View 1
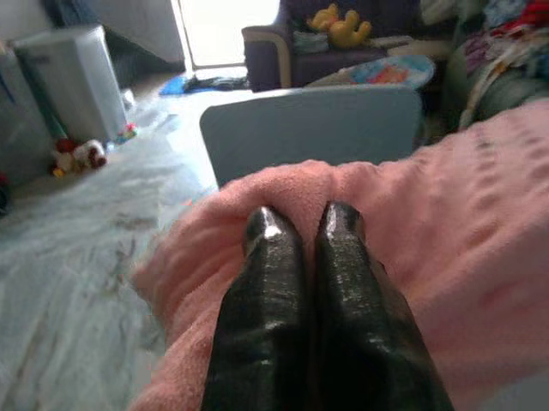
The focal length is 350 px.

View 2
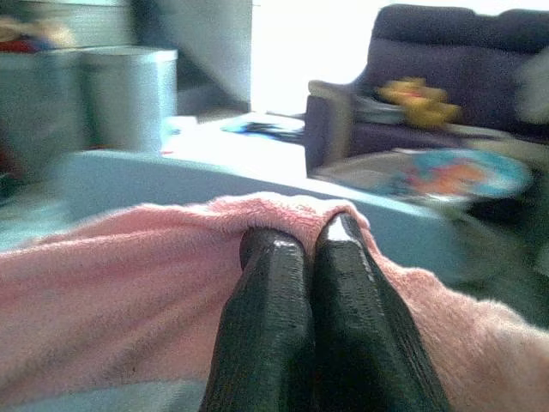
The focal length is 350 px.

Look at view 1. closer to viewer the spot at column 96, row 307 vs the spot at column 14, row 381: the spot at column 14, row 381
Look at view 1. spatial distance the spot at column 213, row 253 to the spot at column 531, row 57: 53.8 inches
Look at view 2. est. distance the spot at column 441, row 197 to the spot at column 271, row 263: 40.6 inches
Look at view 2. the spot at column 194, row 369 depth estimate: 3.8 inches
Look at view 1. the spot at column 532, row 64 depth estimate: 42.5 inches
